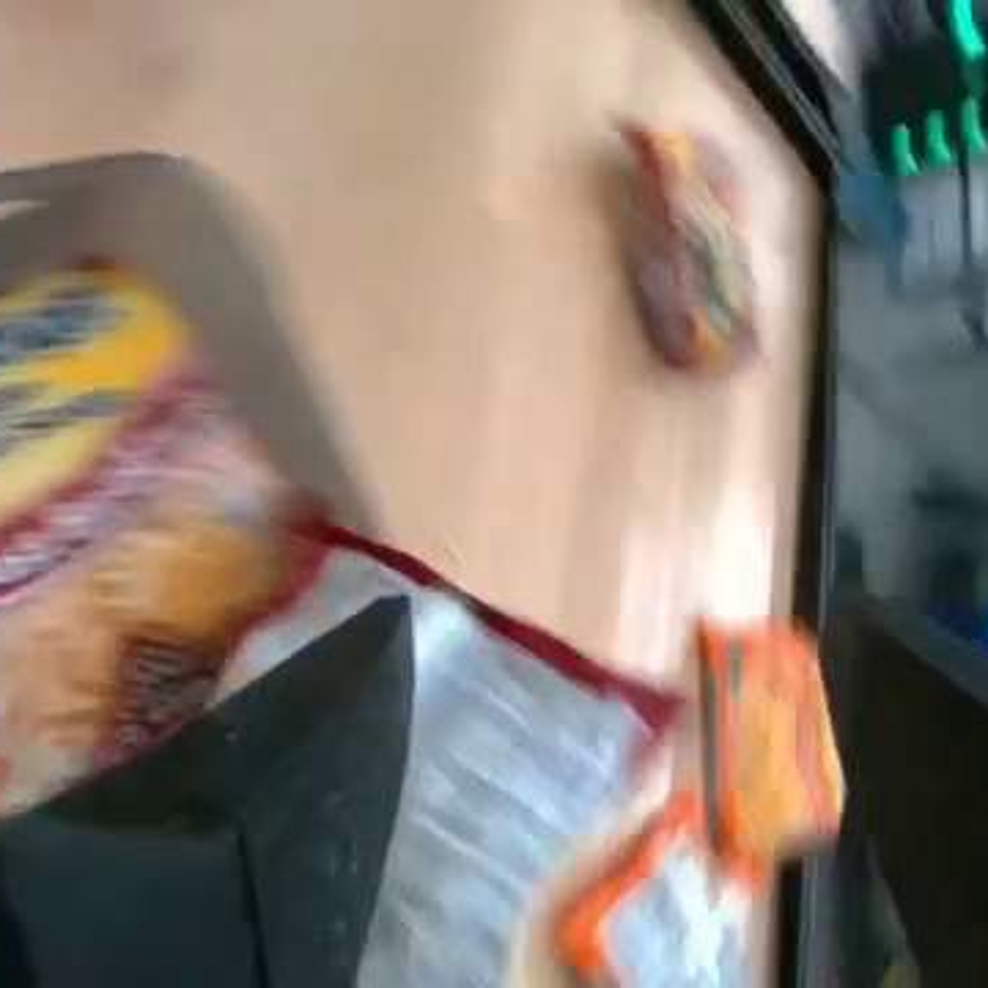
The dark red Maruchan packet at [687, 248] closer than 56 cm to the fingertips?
yes
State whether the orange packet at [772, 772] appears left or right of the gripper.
right
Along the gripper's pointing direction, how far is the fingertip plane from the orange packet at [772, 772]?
12.4 in
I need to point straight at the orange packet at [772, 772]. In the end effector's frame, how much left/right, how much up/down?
5.0 in right, 10.4 in down
